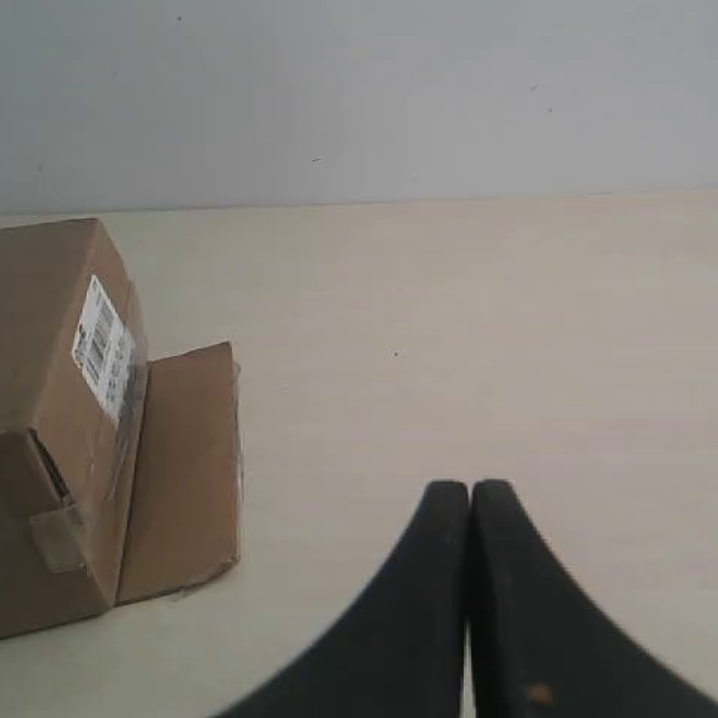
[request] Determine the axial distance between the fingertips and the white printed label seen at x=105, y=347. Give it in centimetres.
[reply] 24.0 centimetres
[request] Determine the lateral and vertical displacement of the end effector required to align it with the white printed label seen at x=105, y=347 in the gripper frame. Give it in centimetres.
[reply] left: 17.4 centimetres, down: 6.3 centimetres
